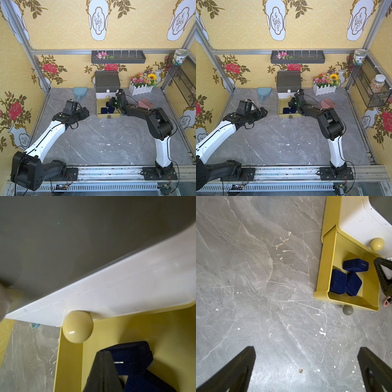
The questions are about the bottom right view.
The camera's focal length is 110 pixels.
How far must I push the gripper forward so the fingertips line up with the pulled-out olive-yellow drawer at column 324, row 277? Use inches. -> Estimated 7.5 in.
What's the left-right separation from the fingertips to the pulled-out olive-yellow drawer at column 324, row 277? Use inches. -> About 1.9 in to the right, I think.
